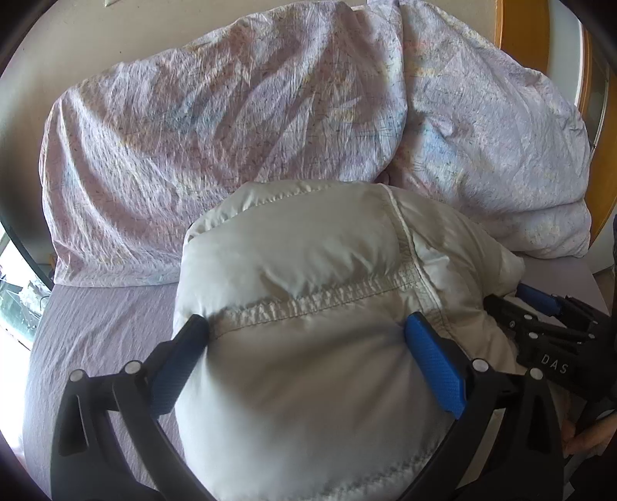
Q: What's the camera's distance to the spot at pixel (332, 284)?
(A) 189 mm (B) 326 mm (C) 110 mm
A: C
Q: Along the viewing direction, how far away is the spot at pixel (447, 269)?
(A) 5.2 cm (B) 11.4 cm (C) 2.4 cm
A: B
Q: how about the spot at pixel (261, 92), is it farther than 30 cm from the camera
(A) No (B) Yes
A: A
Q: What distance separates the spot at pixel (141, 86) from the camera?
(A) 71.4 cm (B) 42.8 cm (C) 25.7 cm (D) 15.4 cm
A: D
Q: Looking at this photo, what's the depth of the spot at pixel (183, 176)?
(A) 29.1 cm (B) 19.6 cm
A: B
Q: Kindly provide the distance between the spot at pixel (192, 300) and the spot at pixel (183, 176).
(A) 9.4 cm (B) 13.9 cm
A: B
